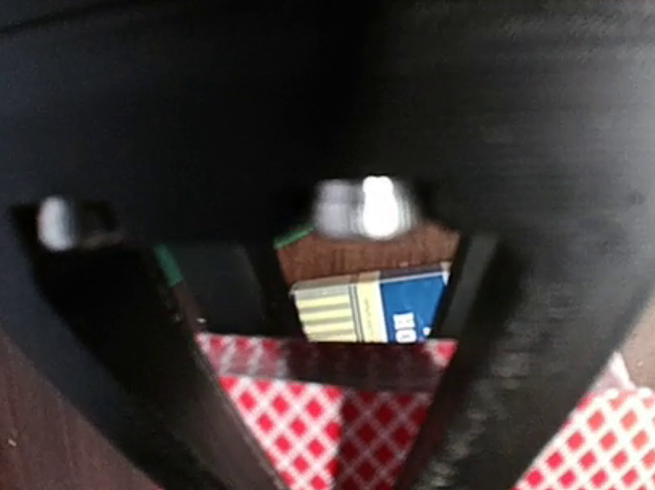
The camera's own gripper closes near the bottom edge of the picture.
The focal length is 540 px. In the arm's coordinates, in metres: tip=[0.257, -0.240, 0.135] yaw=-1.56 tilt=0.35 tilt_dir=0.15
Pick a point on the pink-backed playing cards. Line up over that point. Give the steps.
Pink-backed playing cards: at (563, 482)
Where the gripper would land: (405, 313)
Gap right in the picture ≈ 0.023 m
Gap up in the picture ≈ 0.020 m (as if seen from straight overhead; perspective puts the point's pixel below the landing spot)
Picture right, in the arm's axes = (cos(yaw), sin(yaw)) = (cos(-1.56), sin(-1.56)) = (0.011, -1.000)
Picture up, in the arm's axes = (-sin(yaw), cos(yaw)) = (1.000, 0.011)
Move = gap right * picture right + gap up * picture up = 0.023 * (0.011, -1.000) + 0.020 * (1.000, 0.011) = (0.020, -0.023) m
Target = tip + move = (0.257, -0.240) + (0.020, -0.023) = (0.277, -0.263) m
Distance to move = sqrt(0.020^2 + (-0.023)^2) = 0.030 m
Lined up before the move (within 0.02 m)? 0.030 >= 0.02, so no
